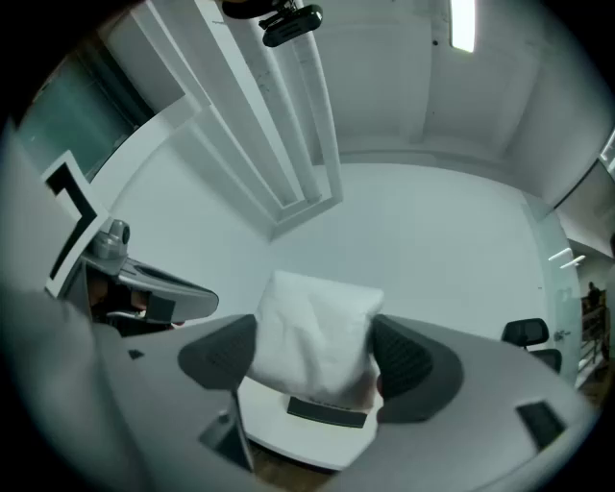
Operator: What's the z-distance of the spot at x=432, y=178 from the camera? (Unit: cm)
Robot: 100.5 centimetres.
Operator: What's the z-distance of the tissue near x=312, y=336 from the camera? (Unit: cm)
Robot: 7.8 centimetres.
Operator: What's the z-distance of the spot at x=295, y=181 from the camera? (Unit: cm)
Robot: 122.7 centimetres.
Operator: What's the z-distance of the spot at x=389, y=152 from the camera? (Unit: cm)
Robot: 149.5 centimetres.
Operator: What's the z-distance of the spot at x=277, y=311 from the camera? (Unit: cm)
Robot: 9.3 centimetres.
Operator: What's the z-distance of the spot at x=304, y=332 from the camera? (Unit: cm)
Robot: 8.1 centimetres.
